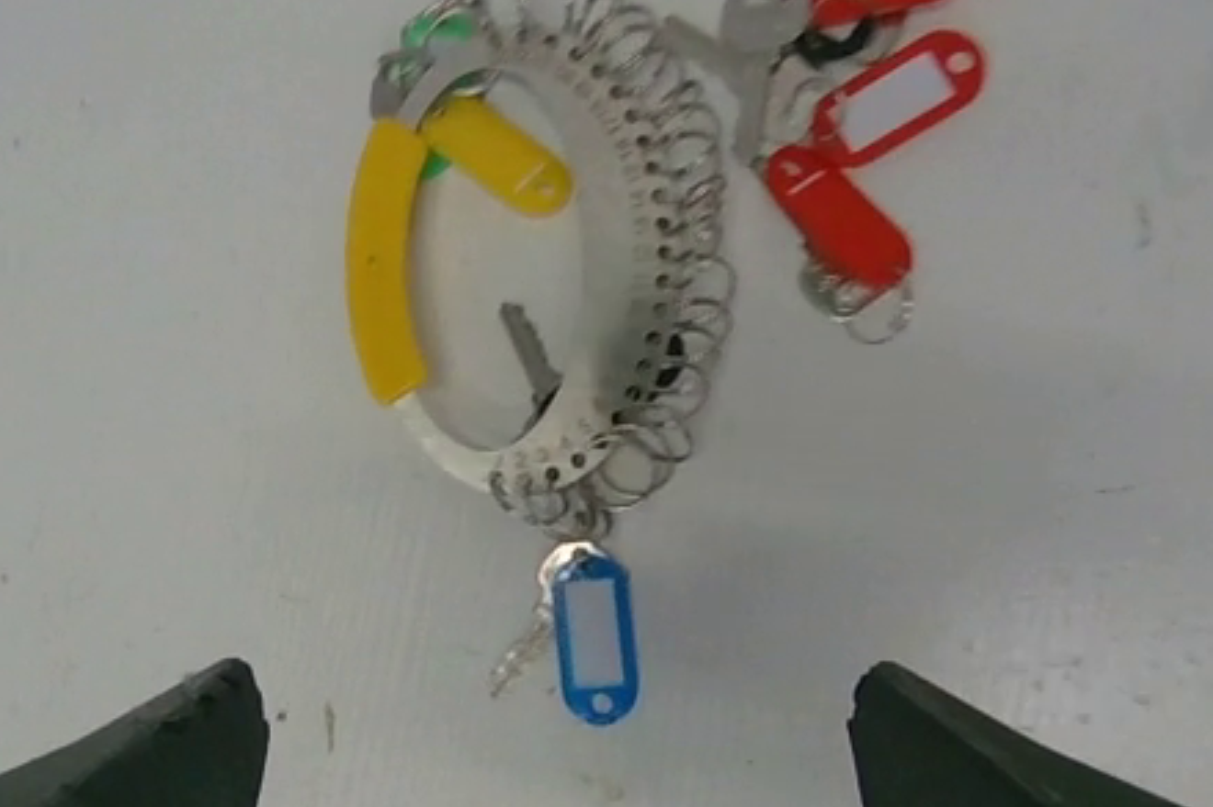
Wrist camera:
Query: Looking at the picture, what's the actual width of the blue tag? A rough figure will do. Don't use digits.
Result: Two centimetres
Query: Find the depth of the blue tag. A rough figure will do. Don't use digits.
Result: Thirty-one centimetres
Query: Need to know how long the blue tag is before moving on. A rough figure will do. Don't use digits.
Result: Five centimetres
